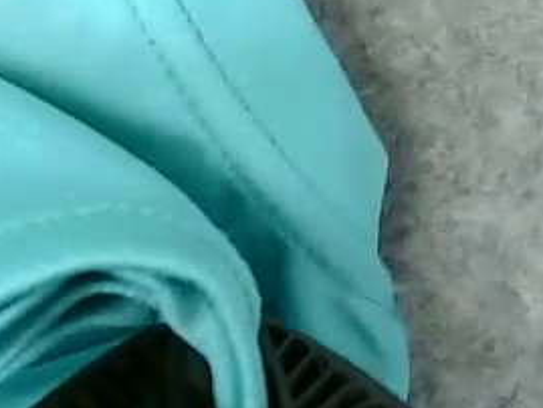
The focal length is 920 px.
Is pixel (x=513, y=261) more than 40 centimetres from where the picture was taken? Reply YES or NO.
NO

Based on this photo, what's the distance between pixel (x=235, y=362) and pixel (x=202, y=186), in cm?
4 centimetres

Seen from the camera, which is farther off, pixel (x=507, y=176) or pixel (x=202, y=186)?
Pixel (x=507, y=176)

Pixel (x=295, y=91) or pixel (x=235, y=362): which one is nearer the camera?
Pixel (x=235, y=362)

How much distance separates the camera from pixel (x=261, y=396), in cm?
12 centimetres

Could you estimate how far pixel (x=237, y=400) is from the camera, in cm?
12 centimetres

